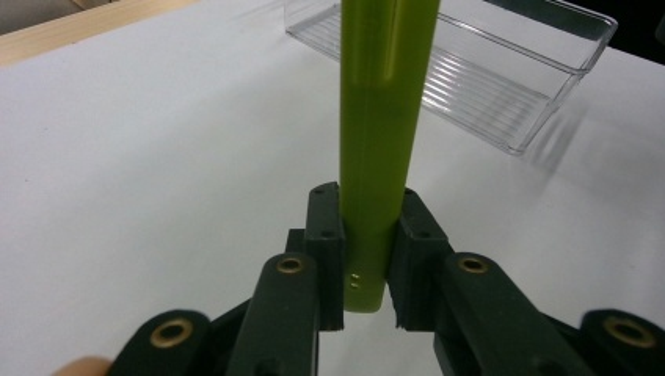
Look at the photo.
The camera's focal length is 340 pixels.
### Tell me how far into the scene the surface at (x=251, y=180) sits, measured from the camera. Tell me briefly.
The surface at (x=251, y=180) sits 230 mm from the camera.

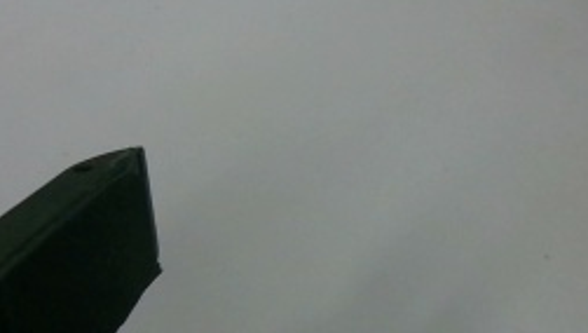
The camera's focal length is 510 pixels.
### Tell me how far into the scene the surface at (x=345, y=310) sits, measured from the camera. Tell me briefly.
The surface at (x=345, y=310) sits 199 mm from the camera.

